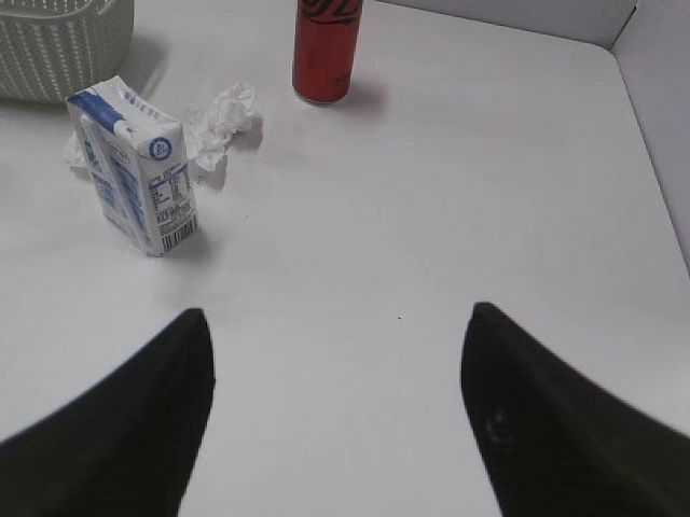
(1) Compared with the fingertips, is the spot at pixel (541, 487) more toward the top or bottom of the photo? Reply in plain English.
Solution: The spot at pixel (541, 487) is nearer the bottom of the photo than the fingertips.
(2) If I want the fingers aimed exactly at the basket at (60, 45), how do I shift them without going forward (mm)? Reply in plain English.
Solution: Aligning the claw with the basket in the gripper's frame takes 196mm left and 41mm up.
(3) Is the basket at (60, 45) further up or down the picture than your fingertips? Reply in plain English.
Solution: The basket at (60, 45) is further up in the picture.
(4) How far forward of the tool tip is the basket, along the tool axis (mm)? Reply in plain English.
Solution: Looking down the gripper's axis, the fingertips are behind the basket by 312mm.
